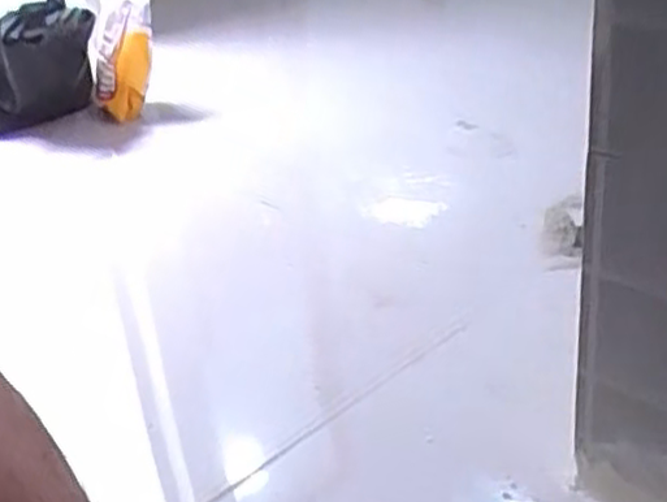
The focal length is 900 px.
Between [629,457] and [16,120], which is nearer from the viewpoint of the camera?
[629,457]

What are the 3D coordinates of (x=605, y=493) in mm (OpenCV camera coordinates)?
(204, 182, 688)

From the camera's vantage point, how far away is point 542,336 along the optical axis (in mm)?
909

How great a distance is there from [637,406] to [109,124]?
1.22 m

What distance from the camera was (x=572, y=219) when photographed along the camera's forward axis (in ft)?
3.64

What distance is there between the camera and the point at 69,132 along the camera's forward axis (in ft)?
5.08

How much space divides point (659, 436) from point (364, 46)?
7.300 ft

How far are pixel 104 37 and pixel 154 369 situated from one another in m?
0.84

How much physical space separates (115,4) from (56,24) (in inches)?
6.16

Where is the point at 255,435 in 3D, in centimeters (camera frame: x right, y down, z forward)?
(-17.8, 42.0, 205.7)

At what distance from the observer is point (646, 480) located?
0.65 m

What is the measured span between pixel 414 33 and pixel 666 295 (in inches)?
71.65

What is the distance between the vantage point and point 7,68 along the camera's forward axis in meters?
1.50

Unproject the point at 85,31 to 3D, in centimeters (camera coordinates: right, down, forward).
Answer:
(-44.0, -38.8, 158.5)

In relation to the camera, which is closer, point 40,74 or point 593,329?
point 593,329

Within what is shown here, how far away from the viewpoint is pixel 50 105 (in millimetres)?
1540

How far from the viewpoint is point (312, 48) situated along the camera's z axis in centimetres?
275.0

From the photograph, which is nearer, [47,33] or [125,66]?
[47,33]

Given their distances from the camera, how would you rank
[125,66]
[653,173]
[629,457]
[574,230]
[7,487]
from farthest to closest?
[125,66], [574,230], [629,457], [653,173], [7,487]

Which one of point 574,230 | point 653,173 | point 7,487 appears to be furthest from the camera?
point 574,230

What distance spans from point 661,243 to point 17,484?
41.3cm

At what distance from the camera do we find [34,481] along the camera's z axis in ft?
1.45

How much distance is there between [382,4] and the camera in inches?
94.30
